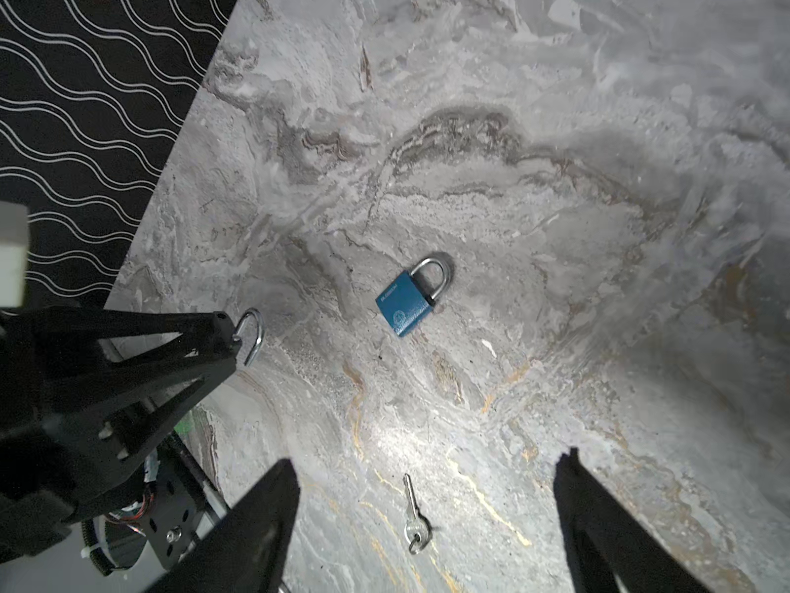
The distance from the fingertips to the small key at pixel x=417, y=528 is 17.4 cm.
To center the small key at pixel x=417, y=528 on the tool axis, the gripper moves 0.4 cm to the left and 15.7 cm down.
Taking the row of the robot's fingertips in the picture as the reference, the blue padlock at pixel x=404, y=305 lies above it.
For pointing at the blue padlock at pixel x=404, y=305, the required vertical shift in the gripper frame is down.
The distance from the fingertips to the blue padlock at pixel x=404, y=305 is 16.4 cm.
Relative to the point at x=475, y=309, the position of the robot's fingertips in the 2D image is lower.
